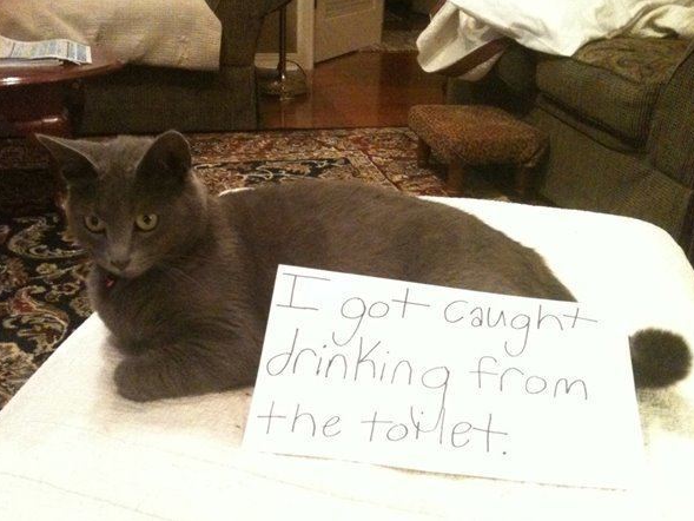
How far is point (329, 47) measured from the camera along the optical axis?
415 centimetres

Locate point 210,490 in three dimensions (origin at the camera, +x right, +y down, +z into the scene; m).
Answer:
(-0.12, 0.20, 0.59)

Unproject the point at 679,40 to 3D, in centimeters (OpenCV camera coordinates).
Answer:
(100, -66, 207)

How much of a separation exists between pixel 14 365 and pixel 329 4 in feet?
10.8

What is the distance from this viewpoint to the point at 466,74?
2.38 metres

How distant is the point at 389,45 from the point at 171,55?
240cm

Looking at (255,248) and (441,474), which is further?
(255,248)

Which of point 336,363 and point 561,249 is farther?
point 561,249

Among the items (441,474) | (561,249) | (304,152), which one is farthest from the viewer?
(304,152)

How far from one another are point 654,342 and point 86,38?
85.0 inches

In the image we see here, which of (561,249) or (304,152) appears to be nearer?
(561,249)

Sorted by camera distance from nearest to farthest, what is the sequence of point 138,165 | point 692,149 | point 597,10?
point 138,165 → point 692,149 → point 597,10

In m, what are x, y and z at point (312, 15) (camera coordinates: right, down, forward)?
(-0.19, -1.39, 3.89)

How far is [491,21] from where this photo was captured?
82.1 inches

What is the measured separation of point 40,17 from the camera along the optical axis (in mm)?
2255

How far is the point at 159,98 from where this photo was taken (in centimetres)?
260

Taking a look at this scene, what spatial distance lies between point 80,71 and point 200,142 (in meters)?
0.87

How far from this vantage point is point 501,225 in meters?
1.04

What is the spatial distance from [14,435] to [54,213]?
5.01 ft

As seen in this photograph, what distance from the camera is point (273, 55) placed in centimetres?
397

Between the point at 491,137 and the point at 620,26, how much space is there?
1.64 ft

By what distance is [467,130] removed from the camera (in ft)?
7.16

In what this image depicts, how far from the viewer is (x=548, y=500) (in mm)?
598
